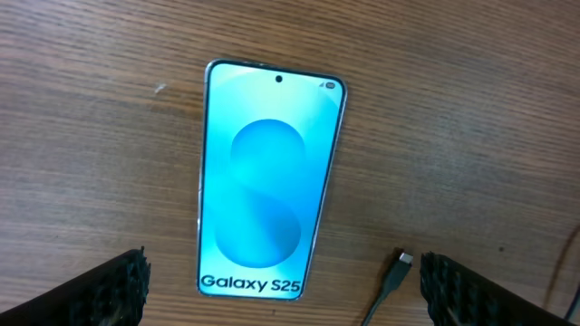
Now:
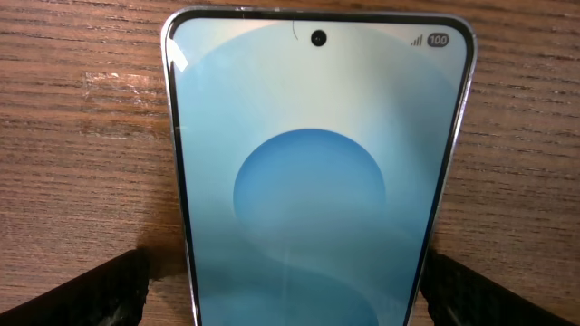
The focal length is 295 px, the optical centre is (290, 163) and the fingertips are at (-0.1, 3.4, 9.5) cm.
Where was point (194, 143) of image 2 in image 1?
[214, 121]
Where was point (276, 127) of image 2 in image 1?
[256, 117]
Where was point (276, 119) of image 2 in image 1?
[256, 113]
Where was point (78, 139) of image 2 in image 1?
[146, 113]
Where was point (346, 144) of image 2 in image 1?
[288, 129]
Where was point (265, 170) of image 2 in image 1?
[248, 139]
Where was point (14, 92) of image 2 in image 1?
[117, 86]
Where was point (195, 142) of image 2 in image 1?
[215, 121]
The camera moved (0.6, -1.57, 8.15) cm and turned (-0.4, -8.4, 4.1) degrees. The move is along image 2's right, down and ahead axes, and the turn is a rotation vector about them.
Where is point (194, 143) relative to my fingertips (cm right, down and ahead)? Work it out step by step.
Same point in image 1: (214, 121)
Lens distortion: small
With the camera's turn undone = (214, 121) rotated by (0.4, 8.4, -4.1) degrees = (256, 124)
Parallax in x = 256 - 194 = 62 px
Pixels from centre = 256 - 290 = -34 px
Depth = (focal length * move right - pixels from centre * move ahead) / parallax = (295 * 0.6 - (-34) * 8.15) / 62 = (177 - (-277.1)) / 62 = 454.1 / 62 = 7.3 cm
Right of the camera = (x - centre x) * depth / focal length = (194 - 290) * 7.3 / 295 = -2.4 cm
Down from the camera = (y - centre y) * depth / focal length = (143 - 163) * 7.3 / 295 = -0.5 cm
Offset = (right, down, depth) - fingertips = (-2.4, -0.5, 7.3) - (-0.1, 3.4, 9.5) = (-2.3, -3.9, -2.2) cm
Between the fingers? no
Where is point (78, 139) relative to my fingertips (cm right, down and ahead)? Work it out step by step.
Same point in image 1: (146, 113)
Lens distortion: small
With the camera's turn undone = (146, 113) rotated by (0.4, 8.4, -4.1) degrees = (193, 122)
Parallax in x = 193 - 78 = 115 px
Pixels from centre = 193 - 290 = -97 px
Depth = (focal length * move right - pixels from centre * move ahead) / parallax = (295 * 0.6 - (-97) * 8.15) / 115 = (177 - (-790.55)) / 115 = 967.55 / 115 = 8.4 cm
Right of the camera = (x - centre x) * depth / focal length = (78 - 290) * 8.4 / 295 = -6.0 cm
Down from the camera = (y - centre y) * depth / focal length = (139 - 163) * 8.4 / 295 = -0.7 cm
Offset = (right, down, depth) - fingertips = (-6.0, -0.7, 8.4) - (-0.1, 3.4, 9.5) = (-5.9, -4.1, -1.1) cm
Between the fingers? no
